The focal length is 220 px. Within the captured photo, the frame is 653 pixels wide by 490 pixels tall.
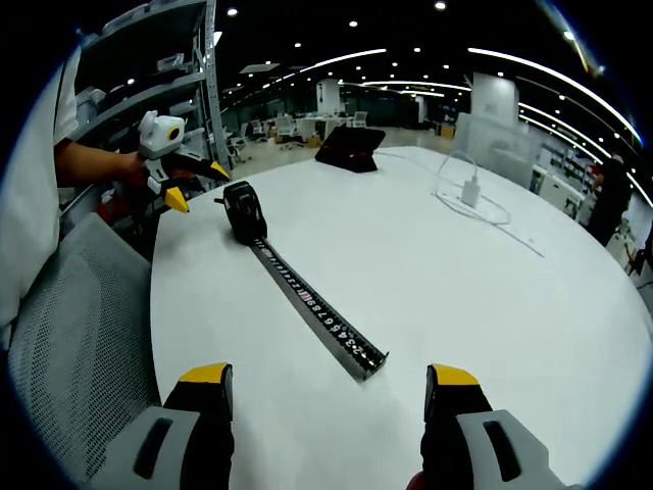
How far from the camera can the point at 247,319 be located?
0.208 metres

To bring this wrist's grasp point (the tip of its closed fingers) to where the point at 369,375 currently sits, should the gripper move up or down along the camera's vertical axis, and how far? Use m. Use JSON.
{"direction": "down", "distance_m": 0.031}

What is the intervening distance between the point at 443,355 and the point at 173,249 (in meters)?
0.431

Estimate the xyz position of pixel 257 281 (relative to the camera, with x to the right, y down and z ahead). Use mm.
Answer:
(-87, 25, 250)

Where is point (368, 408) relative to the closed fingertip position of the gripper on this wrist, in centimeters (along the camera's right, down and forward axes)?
(2.7, 5.4, 1.2)

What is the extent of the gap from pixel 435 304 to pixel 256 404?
0.201 m

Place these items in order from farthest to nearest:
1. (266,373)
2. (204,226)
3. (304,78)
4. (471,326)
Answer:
(304,78) → (204,226) → (471,326) → (266,373)

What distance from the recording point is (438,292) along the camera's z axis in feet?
0.738

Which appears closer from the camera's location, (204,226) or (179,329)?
(179,329)

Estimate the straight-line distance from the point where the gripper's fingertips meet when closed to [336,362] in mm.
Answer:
53

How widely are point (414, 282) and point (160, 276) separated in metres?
0.367

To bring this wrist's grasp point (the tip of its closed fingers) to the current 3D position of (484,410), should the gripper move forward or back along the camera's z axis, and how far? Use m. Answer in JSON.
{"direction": "back", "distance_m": 0.075}

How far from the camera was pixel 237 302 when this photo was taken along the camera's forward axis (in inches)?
8.87

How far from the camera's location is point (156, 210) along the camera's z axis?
759 millimetres

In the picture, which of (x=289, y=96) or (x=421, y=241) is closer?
(x=421, y=241)

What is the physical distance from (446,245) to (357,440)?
28.0 cm

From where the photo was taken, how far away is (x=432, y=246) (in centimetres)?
29.0

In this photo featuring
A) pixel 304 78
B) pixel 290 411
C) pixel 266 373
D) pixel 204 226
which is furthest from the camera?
pixel 304 78

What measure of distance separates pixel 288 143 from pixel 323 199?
14.565ft

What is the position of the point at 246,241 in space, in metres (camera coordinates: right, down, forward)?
(-0.125, -0.029, 0.310)

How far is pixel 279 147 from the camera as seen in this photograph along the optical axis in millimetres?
3936

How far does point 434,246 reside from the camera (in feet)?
0.951

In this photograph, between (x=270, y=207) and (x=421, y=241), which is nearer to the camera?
(x=421, y=241)

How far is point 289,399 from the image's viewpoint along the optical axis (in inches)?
5.72

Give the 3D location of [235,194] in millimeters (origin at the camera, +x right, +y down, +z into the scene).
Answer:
(-134, -94, 277)

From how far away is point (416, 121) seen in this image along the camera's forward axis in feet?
15.417

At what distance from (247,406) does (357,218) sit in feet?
1.003
